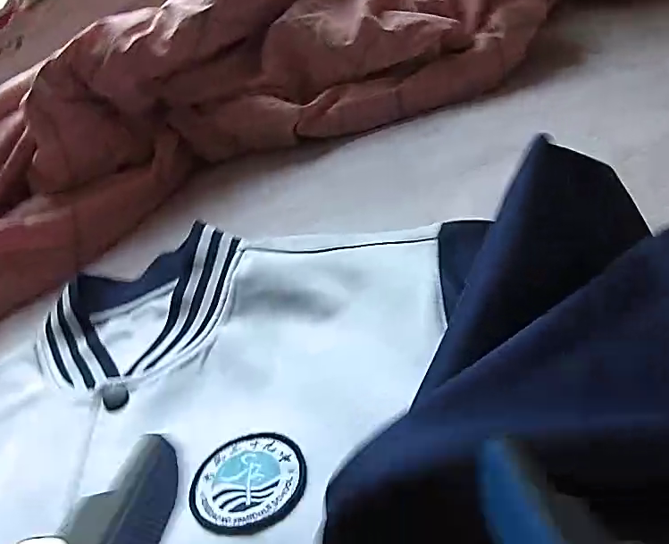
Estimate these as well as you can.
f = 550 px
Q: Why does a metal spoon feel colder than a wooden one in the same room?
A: Metal conducts heat away from your hand faster than wood does.
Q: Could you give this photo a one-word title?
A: Laundry
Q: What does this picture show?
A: A white and navy jacket with a striped collar and a round badge lies on a pale surface near a crumpled pinkish cloth, with gripper fingers at the bottom edge.
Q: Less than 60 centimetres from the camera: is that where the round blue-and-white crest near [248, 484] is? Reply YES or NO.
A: YES
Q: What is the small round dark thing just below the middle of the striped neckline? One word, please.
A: Button
